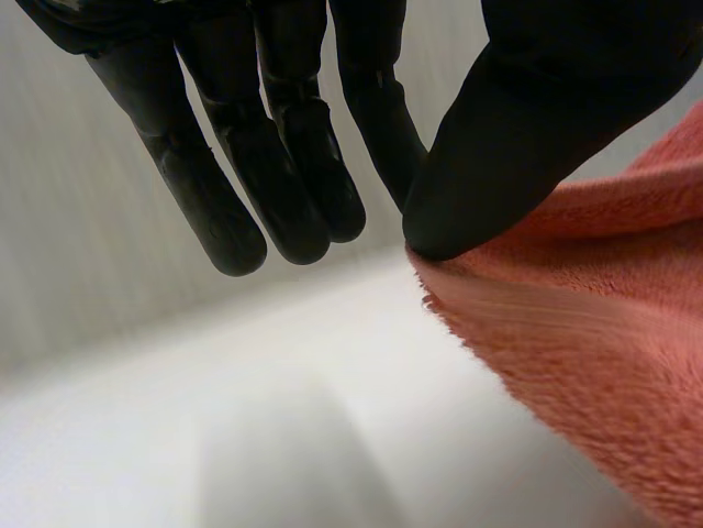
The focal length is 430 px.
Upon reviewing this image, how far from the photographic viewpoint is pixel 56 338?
0.532 meters

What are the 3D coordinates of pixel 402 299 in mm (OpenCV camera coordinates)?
(58, 37, 504)

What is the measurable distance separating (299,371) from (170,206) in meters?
0.284

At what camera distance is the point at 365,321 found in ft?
1.556

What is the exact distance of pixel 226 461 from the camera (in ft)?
1.017

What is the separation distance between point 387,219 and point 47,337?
1.531ft

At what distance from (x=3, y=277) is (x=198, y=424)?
0.337 m

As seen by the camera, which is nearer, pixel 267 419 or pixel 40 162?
pixel 267 419

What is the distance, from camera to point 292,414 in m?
0.346

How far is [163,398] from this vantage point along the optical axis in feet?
1.357

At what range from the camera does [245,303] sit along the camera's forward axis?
0.592 metres

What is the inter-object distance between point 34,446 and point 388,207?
0.485 meters

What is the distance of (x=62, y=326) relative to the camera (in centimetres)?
53.1

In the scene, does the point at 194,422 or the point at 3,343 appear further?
the point at 3,343

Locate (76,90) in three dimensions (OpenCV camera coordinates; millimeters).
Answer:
(-315, -202, 487)

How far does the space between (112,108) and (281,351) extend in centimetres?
34.7

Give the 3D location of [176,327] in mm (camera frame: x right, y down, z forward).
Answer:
(-234, 79, 571)

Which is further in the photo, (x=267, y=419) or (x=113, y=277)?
(x=113, y=277)

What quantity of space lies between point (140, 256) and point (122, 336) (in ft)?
0.349

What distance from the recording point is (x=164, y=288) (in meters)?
0.558

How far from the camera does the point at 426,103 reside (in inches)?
24.18
